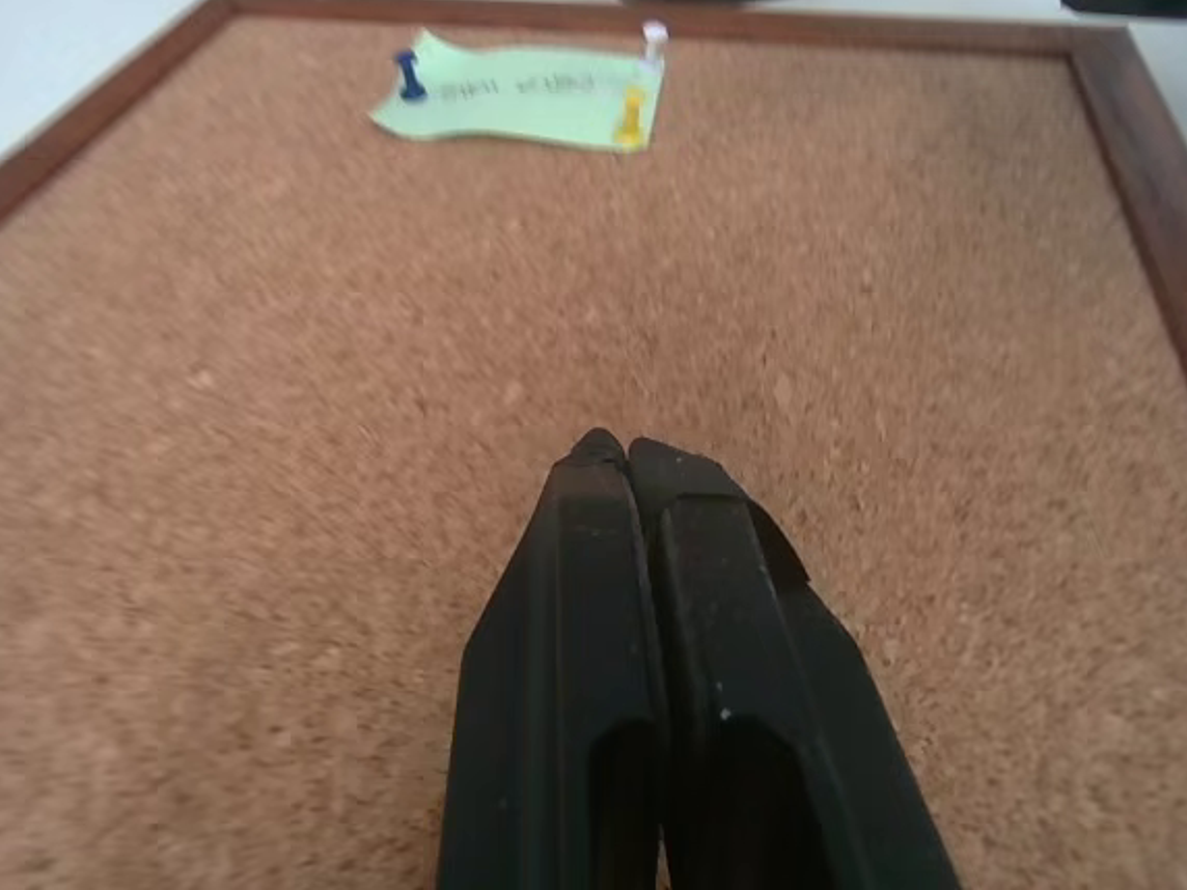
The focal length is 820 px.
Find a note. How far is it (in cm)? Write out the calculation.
Pixel: (530, 92)
Opposite edges: (423, 86), (654, 111)
Apparent size = √((654 − 423)² + (111 − 86)²) = 232 px
Actual size ≈ 6.6 cm
Depth = focal length × actual size ÷ apparent size = 820 × 6.6 ÷ 232 = 23.3 cm
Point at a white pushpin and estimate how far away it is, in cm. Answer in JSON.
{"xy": [654, 34], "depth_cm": 22.7}
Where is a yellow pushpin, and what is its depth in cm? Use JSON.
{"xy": [627, 133], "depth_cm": 20.7}
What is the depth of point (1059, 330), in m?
0.153
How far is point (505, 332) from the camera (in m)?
0.160
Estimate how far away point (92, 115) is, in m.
0.229
